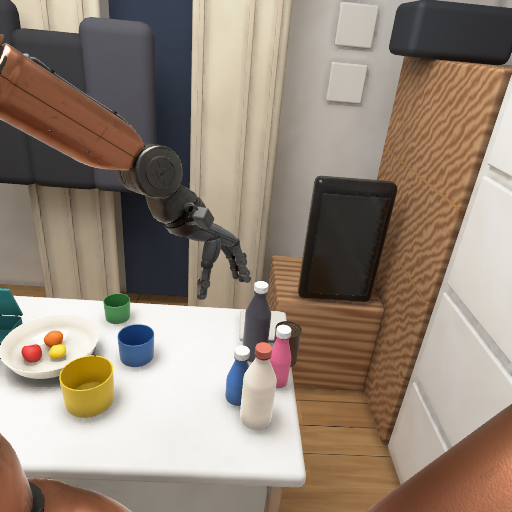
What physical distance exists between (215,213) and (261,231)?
24.9cm

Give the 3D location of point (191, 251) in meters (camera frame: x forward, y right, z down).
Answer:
(2.209, -0.333, -0.023)

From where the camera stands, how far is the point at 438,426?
136.9 cm

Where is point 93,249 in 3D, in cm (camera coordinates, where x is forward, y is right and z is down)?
(219.2, -83.3, -3.3)

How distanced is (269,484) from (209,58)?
1609 millimetres

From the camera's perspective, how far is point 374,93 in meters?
2.135

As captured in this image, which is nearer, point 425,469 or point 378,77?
point 425,469

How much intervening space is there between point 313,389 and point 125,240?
1254mm

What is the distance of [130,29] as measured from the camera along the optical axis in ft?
5.196

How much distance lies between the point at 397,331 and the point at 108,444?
120.3 cm

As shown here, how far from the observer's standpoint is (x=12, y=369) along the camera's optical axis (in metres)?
0.955

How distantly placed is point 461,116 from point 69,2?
1531mm

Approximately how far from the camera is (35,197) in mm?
2042

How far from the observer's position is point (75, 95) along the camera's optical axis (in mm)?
467

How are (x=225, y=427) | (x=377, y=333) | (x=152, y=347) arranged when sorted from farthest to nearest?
(x=377, y=333), (x=152, y=347), (x=225, y=427)

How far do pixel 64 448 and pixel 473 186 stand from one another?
1.253 m

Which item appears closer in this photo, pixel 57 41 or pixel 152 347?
pixel 152 347

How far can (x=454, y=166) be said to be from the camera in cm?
133.8

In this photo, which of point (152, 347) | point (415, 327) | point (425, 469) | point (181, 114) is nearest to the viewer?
point (425, 469)

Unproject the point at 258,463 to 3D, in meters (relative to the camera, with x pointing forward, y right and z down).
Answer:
(0.850, 0.005, 0.413)

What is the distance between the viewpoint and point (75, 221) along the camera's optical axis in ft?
6.950

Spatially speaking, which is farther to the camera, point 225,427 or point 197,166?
point 197,166

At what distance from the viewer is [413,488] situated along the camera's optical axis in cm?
13.9
